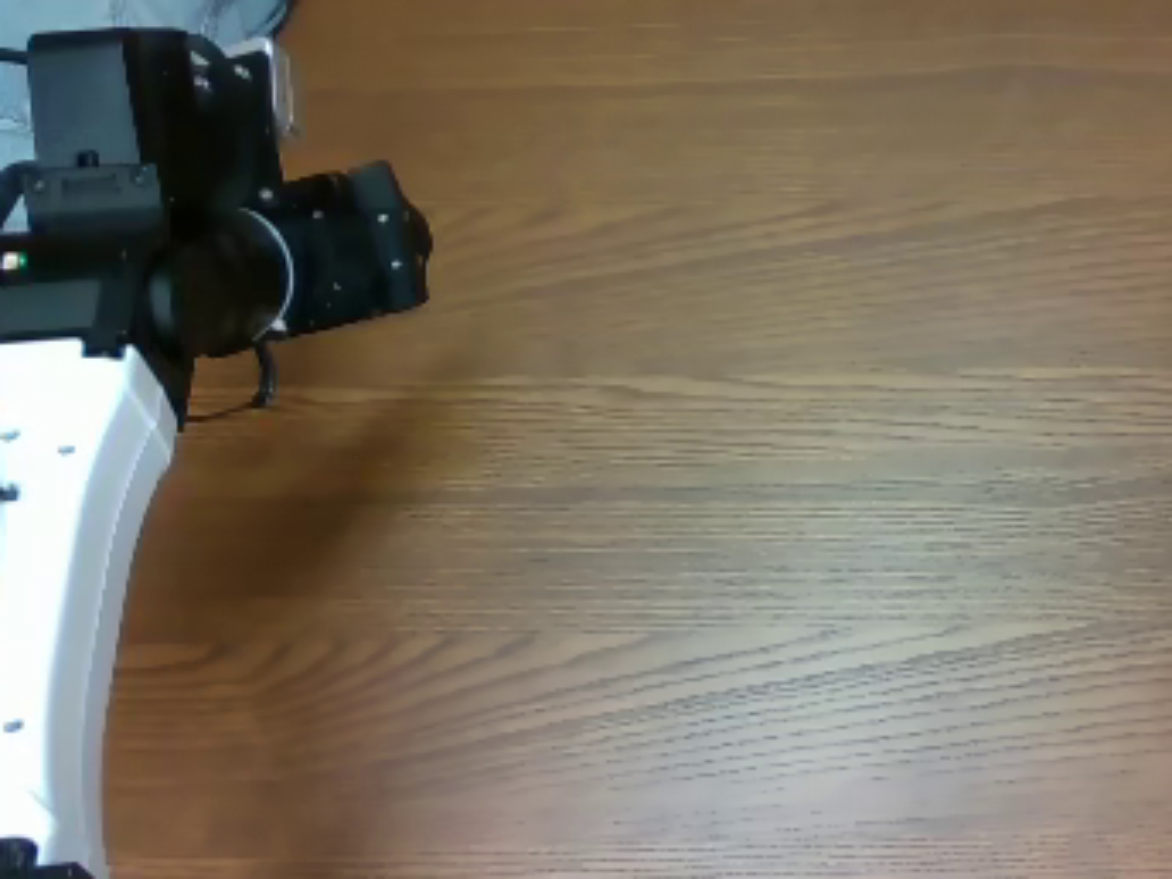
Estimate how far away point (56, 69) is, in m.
0.564
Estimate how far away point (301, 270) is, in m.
0.683
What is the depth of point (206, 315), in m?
0.566
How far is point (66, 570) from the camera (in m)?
0.460
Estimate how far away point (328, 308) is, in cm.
69.3
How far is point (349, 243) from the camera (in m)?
0.685
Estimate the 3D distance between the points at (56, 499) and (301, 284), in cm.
22.9
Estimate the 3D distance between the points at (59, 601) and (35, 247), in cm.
14.0
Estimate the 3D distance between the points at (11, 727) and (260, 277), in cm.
26.4
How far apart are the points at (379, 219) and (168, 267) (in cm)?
17.5
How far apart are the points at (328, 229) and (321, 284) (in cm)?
2.5
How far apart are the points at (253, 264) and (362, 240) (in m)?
0.069
